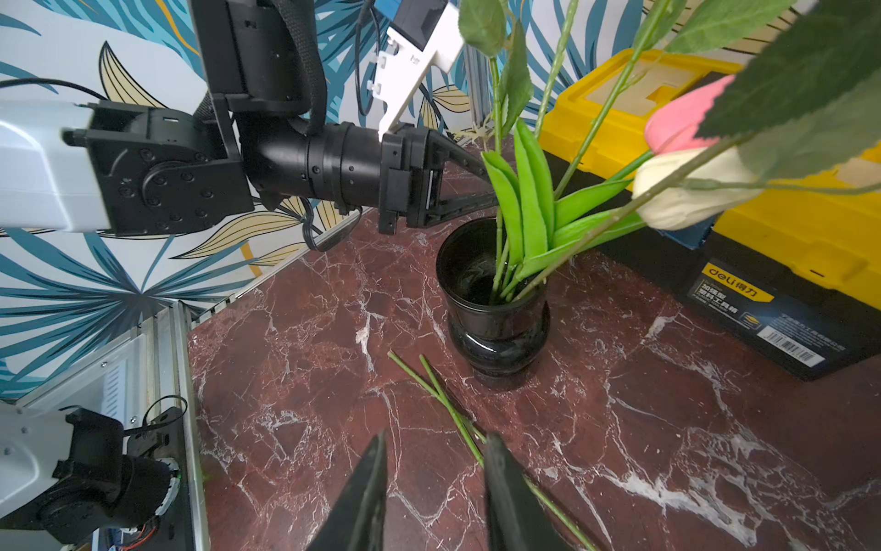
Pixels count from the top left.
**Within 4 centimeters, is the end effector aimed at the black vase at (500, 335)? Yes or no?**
No.

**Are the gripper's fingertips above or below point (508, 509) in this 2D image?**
Above.

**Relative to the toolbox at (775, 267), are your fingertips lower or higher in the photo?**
Lower.

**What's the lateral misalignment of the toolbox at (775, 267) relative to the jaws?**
28.6 centimeters right.

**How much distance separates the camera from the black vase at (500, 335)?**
26.3 centimeters.

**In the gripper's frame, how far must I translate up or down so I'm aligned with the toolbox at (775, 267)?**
2.5 centimeters down.

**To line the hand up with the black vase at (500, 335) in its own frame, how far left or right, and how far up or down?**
5.5 centimeters right, 7.5 centimeters down.

